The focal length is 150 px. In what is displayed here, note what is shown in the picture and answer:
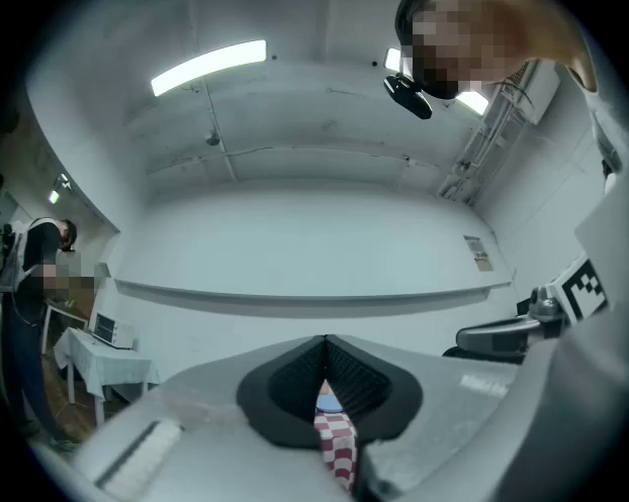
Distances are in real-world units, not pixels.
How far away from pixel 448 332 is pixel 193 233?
2.871m

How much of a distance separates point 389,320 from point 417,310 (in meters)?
0.319

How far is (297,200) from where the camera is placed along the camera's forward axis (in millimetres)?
1741

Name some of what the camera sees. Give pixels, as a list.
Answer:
- blue plate (331, 402)
- checked cloth (335, 444)

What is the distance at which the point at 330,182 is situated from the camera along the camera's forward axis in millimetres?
1973

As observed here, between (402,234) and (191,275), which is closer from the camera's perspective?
(191,275)

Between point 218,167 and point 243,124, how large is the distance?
66.2 centimetres

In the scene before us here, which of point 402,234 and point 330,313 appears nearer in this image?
point 330,313

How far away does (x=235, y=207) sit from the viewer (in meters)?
1.674

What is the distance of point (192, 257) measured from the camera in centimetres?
129.7

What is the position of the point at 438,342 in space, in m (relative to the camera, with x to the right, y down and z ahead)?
(1.149, 0.851, 1.034)

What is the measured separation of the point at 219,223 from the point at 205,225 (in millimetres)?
184

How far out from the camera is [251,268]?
1.253 metres

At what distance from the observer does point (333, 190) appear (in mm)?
1874

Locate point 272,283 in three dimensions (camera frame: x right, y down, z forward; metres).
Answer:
(-0.338, 0.259, 1.184)

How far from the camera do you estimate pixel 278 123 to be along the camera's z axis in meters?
1.481

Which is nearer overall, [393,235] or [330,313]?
[330,313]

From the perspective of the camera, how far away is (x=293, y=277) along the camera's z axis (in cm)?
121.7
